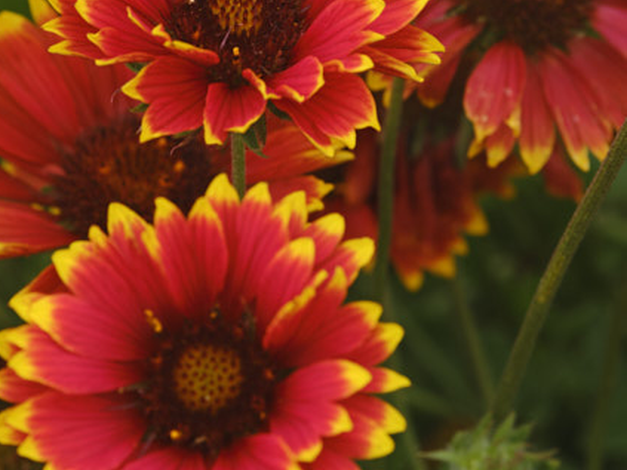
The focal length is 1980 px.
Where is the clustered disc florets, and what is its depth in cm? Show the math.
Pixel: (126, 174)
Edge pixels: (51, 187), (208, 159)
Size in pixels = sqrt((208 - 51)**2 + (187 - 159)**2) = 159 px
Actual size ~ 3.1 cm
Distance = focal length * actual size / size in pixels = 1980 * 3.1 / 159 = 38.6 cm
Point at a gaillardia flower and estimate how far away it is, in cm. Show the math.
Pixel: (197, 377)
Edge pixels: (22, 454), (372, 303)
Size in pixels = sqrt((372 - 22)**2 + (454 - 303)**2) = 381 px
Actual size ~ 6.1 cm
Distance = focal length * actual size / size in pixels = 1980 * 6.1 / 381 = 31.7 cm
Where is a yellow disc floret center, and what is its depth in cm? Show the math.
Pixel: (208, 377)
Edge pixels: (178, 398), (239, 356)
Size in pixels = sqrt((239 - 178)**2 + (398 - 356)**2) = 74 px
Actual size ~ 1.2 cm
Distance = focal length * actual size / size in pixels = 1980 * 1.2 / 74 = 32.1 cm
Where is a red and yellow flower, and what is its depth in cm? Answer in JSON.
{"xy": [65, 147], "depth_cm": 39.9}
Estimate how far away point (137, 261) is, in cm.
32.2
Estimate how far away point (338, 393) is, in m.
0.304
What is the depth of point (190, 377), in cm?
33.6
